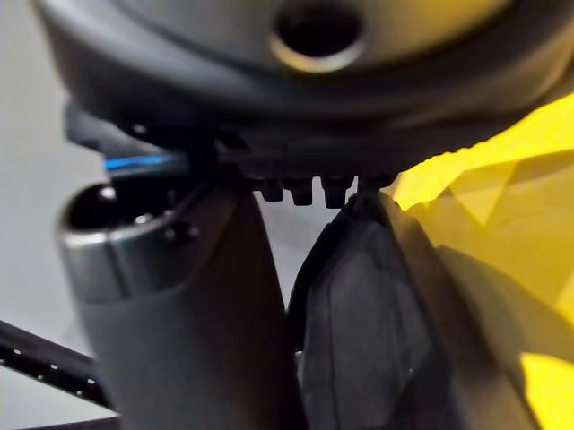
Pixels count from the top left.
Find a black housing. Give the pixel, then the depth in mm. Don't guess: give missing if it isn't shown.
305,98, 57 mm
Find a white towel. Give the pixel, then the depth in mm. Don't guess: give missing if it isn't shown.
missing
